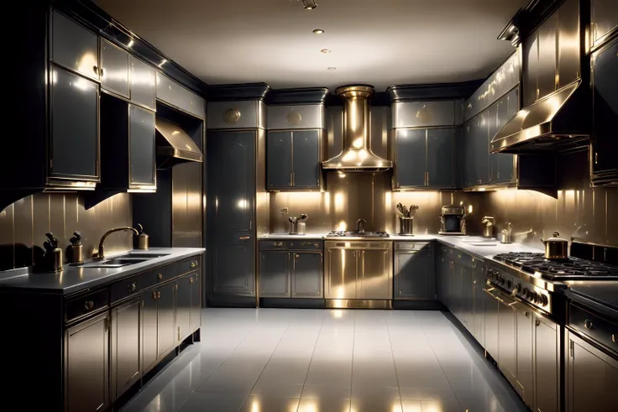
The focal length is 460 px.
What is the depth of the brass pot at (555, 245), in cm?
322.5
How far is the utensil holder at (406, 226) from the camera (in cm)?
621.5
